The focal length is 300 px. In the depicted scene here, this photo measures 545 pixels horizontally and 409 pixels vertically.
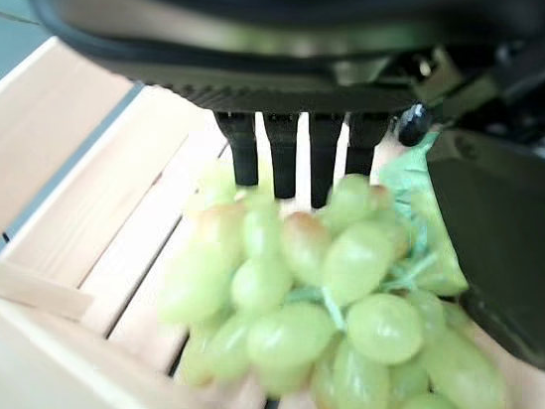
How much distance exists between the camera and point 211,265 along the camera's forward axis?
0.365ft

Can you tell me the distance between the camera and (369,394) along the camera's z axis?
92 millimetres

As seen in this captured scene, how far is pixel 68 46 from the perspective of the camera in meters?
0.059

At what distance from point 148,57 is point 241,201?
0.262 ft

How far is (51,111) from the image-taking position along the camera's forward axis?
0.255 meters

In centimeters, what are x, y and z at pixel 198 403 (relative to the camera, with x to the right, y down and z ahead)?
(-3.7, 10.0, 15.8)

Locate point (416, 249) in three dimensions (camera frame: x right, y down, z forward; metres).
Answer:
(0.057, 0.017, 0.113)

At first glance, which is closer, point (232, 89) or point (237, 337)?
point (232, 89)

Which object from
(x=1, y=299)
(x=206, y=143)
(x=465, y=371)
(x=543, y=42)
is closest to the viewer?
(x=543, y=42)

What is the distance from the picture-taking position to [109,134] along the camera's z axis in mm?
285

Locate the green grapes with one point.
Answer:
(314, 324)

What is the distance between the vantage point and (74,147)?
26.8 cm

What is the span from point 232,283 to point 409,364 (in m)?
0.068

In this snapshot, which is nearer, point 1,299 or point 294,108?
point 294,108

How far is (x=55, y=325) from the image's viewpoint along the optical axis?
0.187 meters

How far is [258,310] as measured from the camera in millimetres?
103

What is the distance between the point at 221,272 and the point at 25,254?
8.52 inches
